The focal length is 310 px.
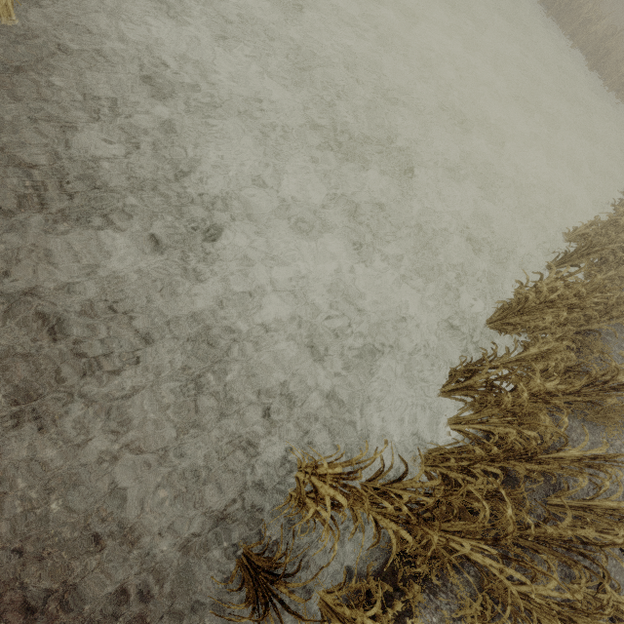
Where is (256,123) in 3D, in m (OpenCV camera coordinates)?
(-1.07, -3.65, 6.04)

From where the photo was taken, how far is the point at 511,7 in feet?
55.8

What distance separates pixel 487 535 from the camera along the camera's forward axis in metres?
4.21

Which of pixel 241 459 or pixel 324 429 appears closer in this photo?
pixel 241 459

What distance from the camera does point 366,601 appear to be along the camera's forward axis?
3.82 metres

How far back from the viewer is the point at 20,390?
3.25 metres

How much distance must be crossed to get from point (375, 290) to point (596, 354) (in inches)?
216

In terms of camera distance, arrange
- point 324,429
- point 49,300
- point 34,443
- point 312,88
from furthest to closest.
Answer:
point 312,88, point 324,429, point 49,300, point 34,443

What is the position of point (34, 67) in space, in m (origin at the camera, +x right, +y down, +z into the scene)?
(-3.98, -3.51, 4.48)

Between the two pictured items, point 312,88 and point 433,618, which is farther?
point 312,88

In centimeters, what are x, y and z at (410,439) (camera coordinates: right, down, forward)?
(160, 206, 505)

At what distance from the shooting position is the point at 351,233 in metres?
6.12

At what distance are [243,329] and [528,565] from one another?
13.3 ft

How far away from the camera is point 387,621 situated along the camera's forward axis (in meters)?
3.54

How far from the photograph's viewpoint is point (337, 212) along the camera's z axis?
6172 millimetres

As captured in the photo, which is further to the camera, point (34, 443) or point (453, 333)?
point (453, 333)

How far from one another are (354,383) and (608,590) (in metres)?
3.44

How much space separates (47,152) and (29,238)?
1.33 meters

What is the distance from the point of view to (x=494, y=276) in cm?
771

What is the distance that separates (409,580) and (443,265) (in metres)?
5.65

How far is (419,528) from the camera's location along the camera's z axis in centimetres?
298

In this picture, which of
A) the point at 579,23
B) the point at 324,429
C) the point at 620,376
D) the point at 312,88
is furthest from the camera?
the point at 579,23

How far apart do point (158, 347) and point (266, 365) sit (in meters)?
1.43
